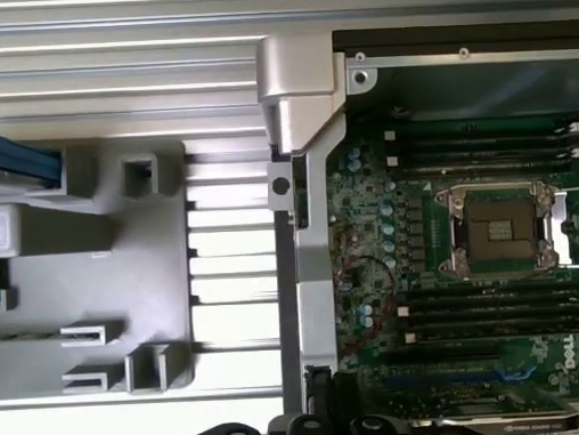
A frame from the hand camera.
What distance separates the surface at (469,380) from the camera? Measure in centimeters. Depth: 34.6 cm.
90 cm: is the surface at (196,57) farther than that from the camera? nope
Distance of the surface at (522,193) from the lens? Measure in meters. About 0.359 m from the camera.
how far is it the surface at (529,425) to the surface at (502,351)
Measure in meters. About 0.079 m apart.
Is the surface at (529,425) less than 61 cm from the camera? yep
